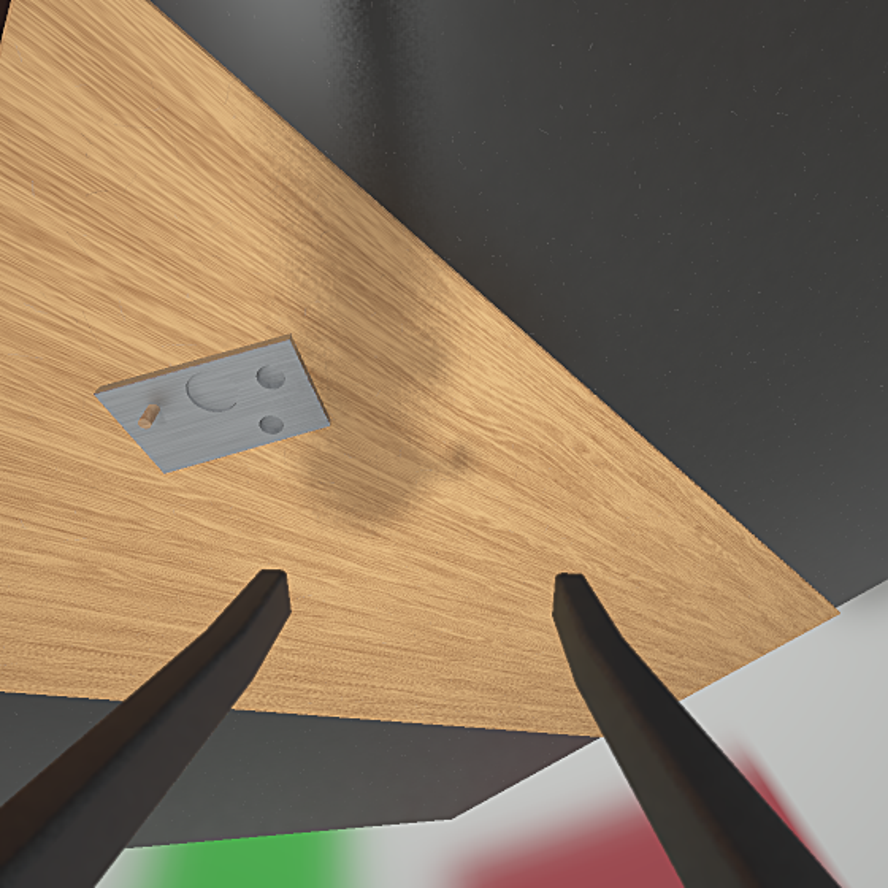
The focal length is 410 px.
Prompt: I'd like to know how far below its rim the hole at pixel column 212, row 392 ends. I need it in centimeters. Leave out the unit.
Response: 0.4

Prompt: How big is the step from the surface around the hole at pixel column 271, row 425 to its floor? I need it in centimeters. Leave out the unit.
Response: 0.8

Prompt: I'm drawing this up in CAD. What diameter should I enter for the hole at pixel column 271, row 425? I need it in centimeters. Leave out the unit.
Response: 1.8

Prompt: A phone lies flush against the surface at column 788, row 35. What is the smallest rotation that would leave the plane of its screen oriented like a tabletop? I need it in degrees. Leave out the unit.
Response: 0

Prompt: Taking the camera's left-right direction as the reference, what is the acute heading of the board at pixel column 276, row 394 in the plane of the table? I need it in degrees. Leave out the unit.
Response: 11

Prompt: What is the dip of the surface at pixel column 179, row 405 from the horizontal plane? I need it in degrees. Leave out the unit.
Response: 0

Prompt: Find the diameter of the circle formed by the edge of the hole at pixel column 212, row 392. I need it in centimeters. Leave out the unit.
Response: 3.5

